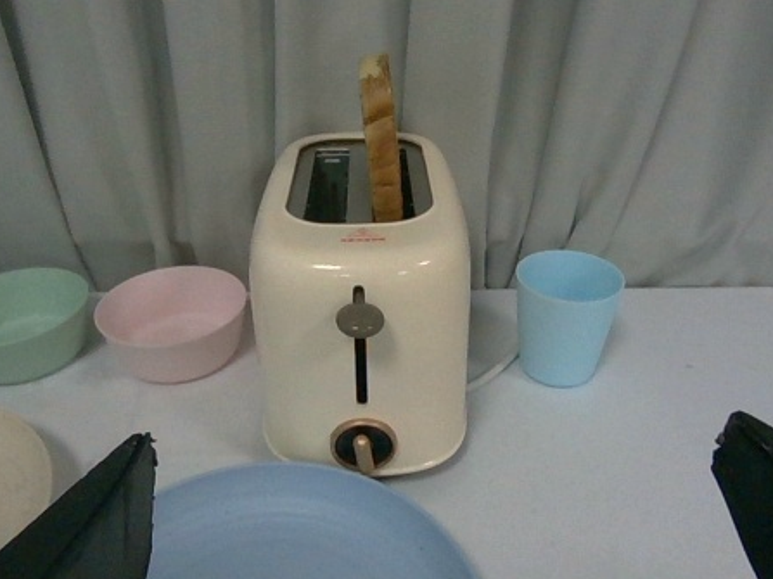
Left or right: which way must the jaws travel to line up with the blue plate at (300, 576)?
Left.

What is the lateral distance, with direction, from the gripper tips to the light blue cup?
Right: 13 cm.

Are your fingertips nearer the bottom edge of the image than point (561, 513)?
No.

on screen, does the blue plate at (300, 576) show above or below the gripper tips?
Below.

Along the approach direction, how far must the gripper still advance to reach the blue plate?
16 cm.

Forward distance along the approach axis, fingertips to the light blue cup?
32 cm.

